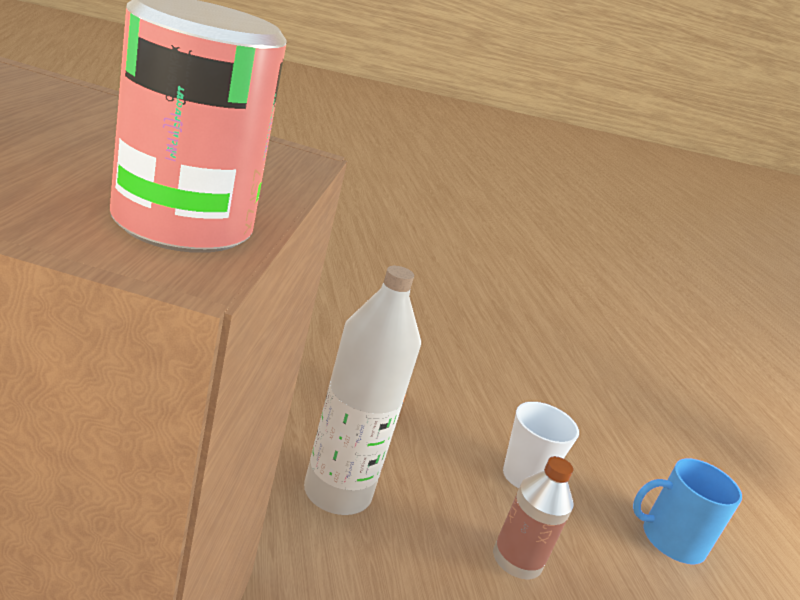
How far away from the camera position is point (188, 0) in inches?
14.26

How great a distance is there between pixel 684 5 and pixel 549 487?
10.631 ft

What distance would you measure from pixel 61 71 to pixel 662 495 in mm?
2051

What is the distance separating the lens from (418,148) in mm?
2453

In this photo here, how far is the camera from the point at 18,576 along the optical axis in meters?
0.407

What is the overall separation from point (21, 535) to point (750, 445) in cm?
121.2

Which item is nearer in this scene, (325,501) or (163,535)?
(163,535)

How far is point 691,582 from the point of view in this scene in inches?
36.73

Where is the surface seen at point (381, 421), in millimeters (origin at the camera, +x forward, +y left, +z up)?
(823, 21, -137)

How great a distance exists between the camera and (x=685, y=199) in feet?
9.182

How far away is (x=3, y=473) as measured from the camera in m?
0.375

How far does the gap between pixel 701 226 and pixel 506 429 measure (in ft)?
5.550

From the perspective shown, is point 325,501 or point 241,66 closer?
point 241,66

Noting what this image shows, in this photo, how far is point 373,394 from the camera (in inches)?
31.48

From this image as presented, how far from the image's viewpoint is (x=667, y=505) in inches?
37.75

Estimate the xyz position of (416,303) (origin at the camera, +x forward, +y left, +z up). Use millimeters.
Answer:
(1430, -32, -7)

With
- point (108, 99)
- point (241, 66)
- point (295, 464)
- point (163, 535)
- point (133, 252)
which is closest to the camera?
point (241, 66)
